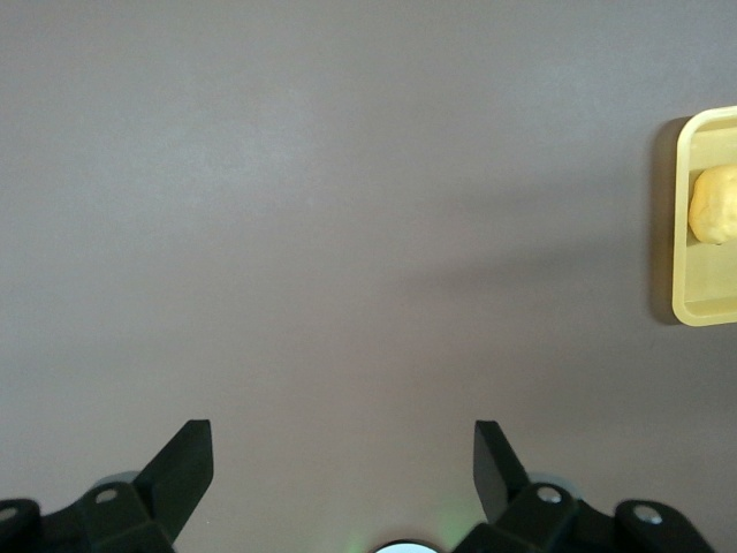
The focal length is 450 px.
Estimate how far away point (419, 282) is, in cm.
56.9
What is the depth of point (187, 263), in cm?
56.4
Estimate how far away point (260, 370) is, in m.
0.596
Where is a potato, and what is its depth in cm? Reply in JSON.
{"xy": [715, 204], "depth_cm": 52.0}
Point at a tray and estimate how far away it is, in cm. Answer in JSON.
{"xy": [691, 305], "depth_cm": 57.4}
